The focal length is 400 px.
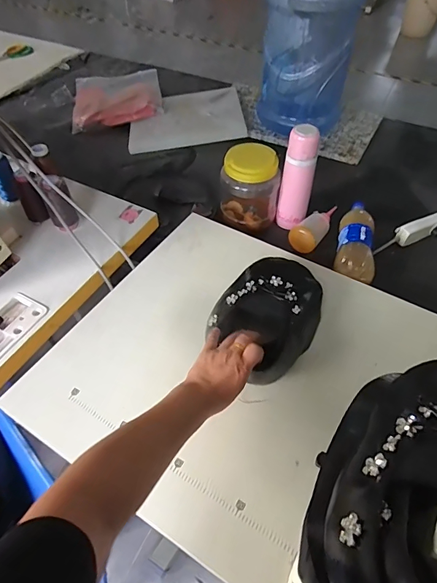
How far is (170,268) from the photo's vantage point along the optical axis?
788 mm

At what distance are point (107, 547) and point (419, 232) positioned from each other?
84.1 centimetres

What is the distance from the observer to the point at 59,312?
70.4 centimetres

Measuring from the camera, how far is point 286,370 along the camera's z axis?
618 millimetres

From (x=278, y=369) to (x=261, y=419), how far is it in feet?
0.258

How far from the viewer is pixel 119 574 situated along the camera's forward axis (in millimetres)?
1040

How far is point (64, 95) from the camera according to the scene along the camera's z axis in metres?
1.293

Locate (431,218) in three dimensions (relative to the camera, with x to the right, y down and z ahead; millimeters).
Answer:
(471, -161, 875)

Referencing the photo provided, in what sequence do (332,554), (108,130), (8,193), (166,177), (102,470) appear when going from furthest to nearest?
(108,130) > (166,177) > (8,193) > (102,470) > (332,554)

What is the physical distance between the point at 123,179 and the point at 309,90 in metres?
0.540

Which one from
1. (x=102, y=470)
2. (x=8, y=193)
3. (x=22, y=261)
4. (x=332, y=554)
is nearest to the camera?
(x=332, y=554)

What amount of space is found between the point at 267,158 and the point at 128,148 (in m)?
0.472

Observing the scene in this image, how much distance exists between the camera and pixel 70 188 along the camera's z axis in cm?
88.8

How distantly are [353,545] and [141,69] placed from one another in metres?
1.548

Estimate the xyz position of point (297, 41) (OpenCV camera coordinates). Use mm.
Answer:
(192, -603, 953)

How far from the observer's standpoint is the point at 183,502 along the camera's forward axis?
52.2 cm

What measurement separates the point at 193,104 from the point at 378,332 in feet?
3.036

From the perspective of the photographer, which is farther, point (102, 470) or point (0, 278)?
point (0, 278)

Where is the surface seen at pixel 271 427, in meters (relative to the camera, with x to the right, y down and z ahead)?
(0.079, 0.201, 0.585)

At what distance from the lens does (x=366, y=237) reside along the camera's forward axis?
82.2 centimetres

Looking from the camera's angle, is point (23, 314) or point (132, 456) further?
point (23, 314)

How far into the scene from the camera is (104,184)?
3.304 feet

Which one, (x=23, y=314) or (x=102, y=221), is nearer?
(x=23, y=314)
